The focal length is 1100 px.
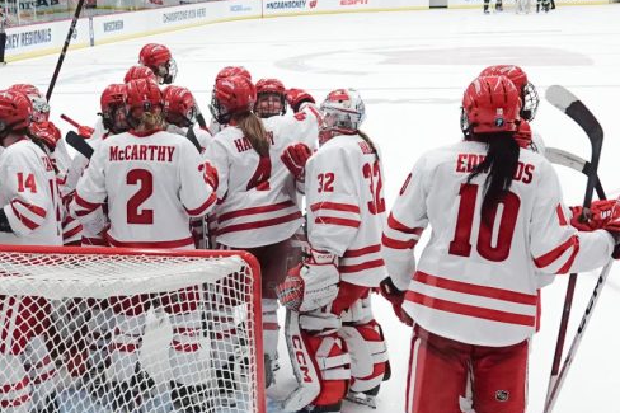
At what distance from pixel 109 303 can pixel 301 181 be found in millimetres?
1171

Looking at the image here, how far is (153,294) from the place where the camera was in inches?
108

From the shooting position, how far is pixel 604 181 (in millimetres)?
7806

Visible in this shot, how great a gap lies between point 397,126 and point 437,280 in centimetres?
741

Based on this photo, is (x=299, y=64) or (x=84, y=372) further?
(x=299, y=64)

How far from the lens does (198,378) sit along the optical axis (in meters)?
3.03

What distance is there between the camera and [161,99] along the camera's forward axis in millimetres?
3657

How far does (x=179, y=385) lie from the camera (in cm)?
302

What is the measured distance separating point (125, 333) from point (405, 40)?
17563 mm

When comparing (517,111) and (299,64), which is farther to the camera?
(299,64)

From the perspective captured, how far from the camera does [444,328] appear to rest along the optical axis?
2.70m

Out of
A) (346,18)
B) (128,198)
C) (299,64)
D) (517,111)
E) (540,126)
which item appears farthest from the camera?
(346,18)

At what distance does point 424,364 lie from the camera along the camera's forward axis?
2.75m

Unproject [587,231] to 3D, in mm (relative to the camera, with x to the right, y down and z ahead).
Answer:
(705, 65, 2771)

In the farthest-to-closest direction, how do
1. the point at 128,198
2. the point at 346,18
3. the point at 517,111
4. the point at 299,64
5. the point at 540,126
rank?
the point at 346,18
the point at 299,64
the point at 540,126
the point at 128,198
the point at 517,111

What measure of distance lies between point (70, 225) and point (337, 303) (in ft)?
3.35

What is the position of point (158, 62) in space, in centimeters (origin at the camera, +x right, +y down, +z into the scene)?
(-65, -61, 476)

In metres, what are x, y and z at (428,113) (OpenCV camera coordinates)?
(1.17, -0.90, 10.79)

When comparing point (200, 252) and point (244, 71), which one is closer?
point (200, 252)

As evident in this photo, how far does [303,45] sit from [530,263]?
17.2 meters

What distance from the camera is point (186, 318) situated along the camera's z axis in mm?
3021

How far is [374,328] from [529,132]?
4.39ft

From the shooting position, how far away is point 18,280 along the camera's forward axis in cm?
261
